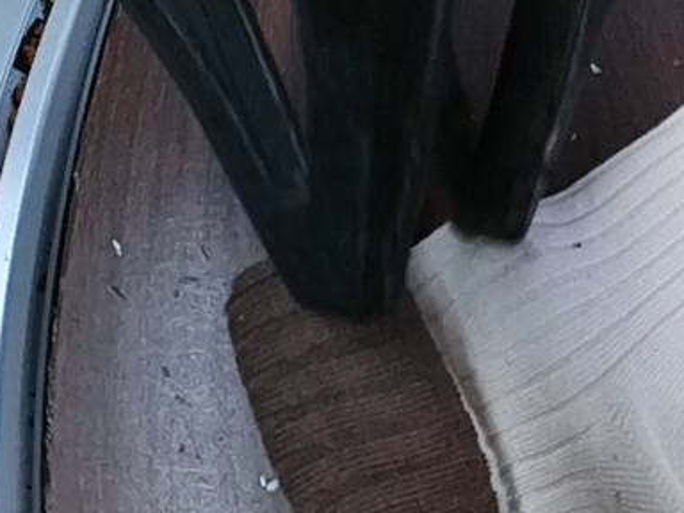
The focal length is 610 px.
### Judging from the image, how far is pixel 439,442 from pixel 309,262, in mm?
36mm

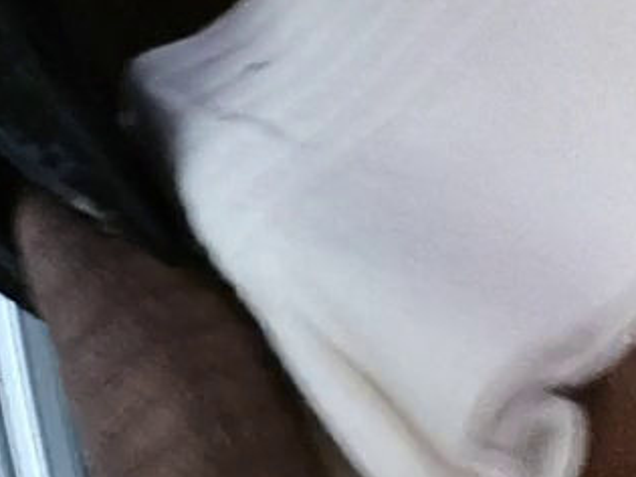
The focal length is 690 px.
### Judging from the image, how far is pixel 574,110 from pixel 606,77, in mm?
7mm

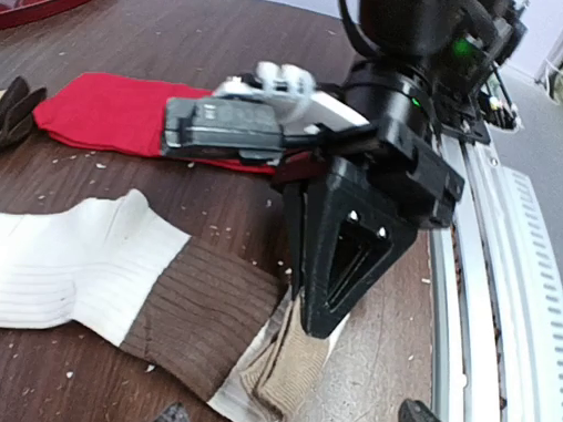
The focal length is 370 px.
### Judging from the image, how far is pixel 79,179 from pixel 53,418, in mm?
159mm

